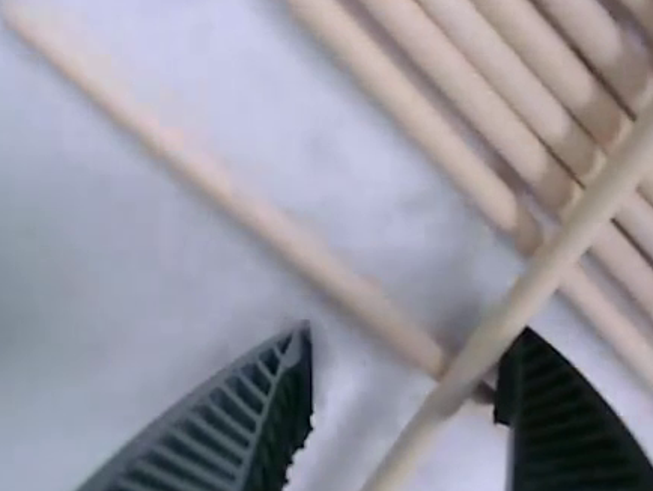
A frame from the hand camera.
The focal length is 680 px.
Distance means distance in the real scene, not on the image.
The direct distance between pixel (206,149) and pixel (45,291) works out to 0.043 m.
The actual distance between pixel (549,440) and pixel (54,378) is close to 0.096 m.
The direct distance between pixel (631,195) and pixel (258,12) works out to 0.073 m.
